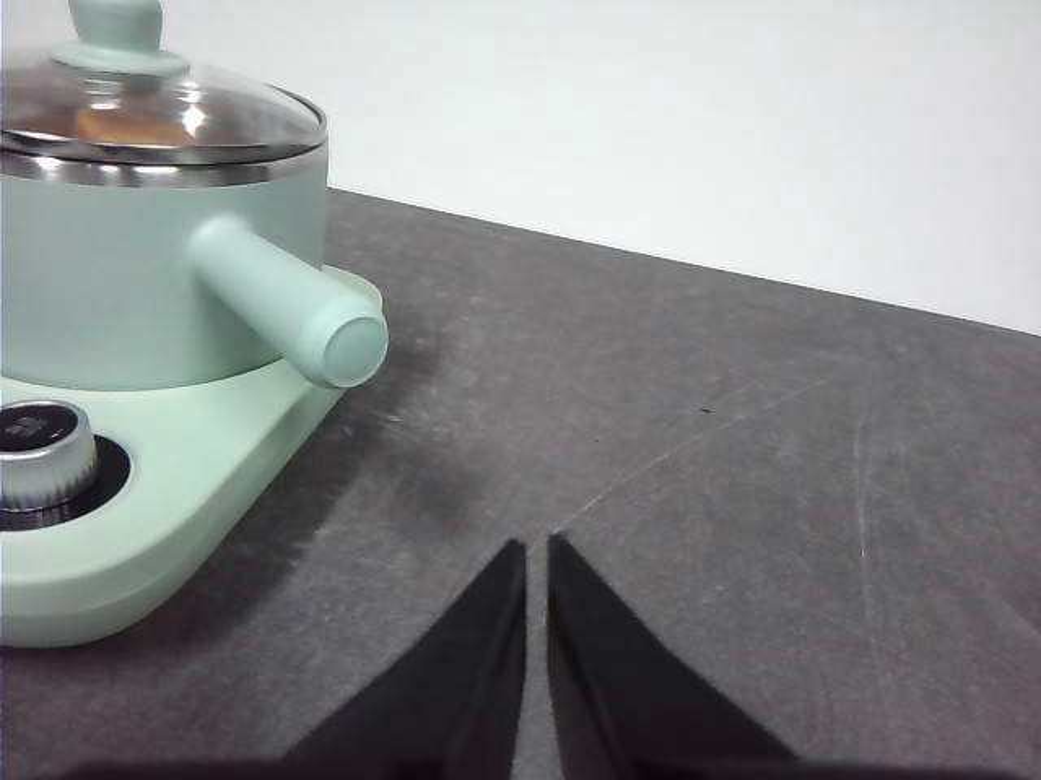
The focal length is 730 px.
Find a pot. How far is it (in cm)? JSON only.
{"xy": [165, 177], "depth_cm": 24.9}
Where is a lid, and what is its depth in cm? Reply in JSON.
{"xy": [95, 98], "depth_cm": 25.4}
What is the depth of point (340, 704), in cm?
24.5
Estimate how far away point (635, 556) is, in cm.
33.2
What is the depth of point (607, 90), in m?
0.645
